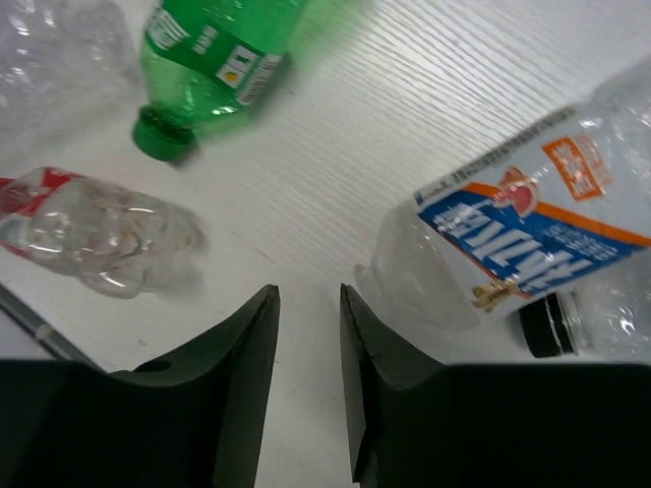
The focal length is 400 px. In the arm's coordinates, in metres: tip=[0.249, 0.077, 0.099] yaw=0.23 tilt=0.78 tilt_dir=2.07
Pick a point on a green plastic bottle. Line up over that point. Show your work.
Green plastic bottle: at (214, 53)
Going straight down, the gripper lands at: (353, 258)
Offset right in the picture ≈ -0.058 m
Offset up in the picture ≈ 0.101 m
Picture right, in the arm's axes = (cos(yaw), sin(yaw)) = (cos(0.23), sin(0.23)) = (0.974, 0.228)
Picture up, in the arm's axes = (-sin(yaw), cos(yaw)) = (-0.228, 0.974)
Move = offset right × picture right + offset up × picture up = -0.058 × (0.974, 0.228) + 0.101 × (-0.228, 0.974) = (-0.080, 0.085) m
Goal = tip + move = (0.249, 0.077) + (-0.080, 0.085) = (0.169, 0.162) m
Length of the move = √((-0.080)² + 0.085²) = 0.117 m
Lined up already (within 0.02 m)? 0.117 ≥ 0.02, so no
